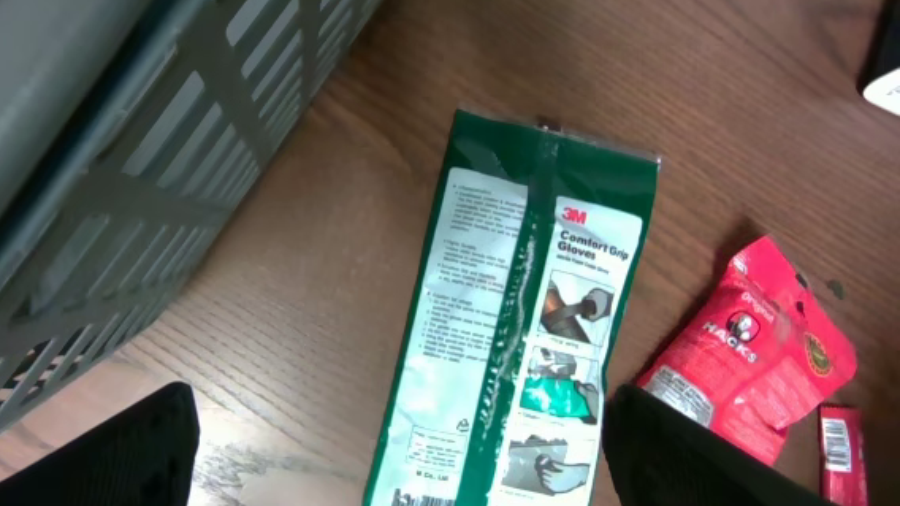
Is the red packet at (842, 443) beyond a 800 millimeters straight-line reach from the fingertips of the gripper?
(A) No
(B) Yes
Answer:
A
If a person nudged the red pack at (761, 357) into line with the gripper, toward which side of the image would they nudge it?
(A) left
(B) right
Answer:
A
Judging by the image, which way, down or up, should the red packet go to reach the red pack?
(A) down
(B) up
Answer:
B
